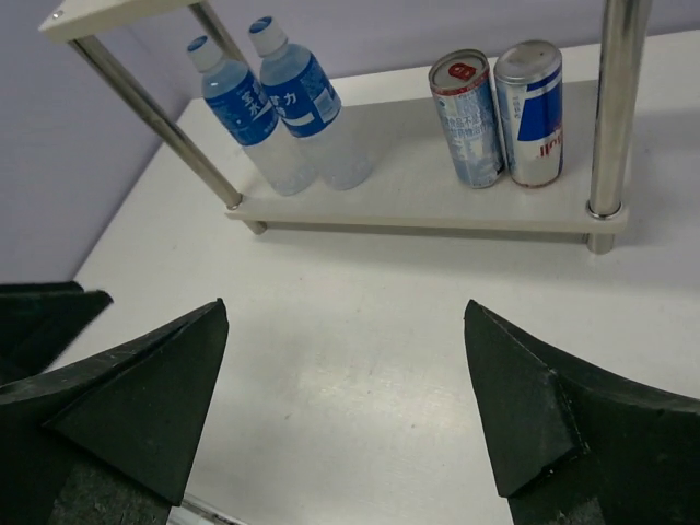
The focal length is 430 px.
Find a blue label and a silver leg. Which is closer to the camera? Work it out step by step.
Blue label: at (244, 109), depth ≈ 46.6 cm
Silver leg: at (89, 46), depth ≈ 41.1 cm
Compare the depths: 41.1 < 46.6
Answer: silver leg
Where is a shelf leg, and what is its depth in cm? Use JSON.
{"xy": [626, 19], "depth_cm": 24.5}
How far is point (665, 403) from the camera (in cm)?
6.4
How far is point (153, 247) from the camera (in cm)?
74.6
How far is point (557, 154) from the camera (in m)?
0.406
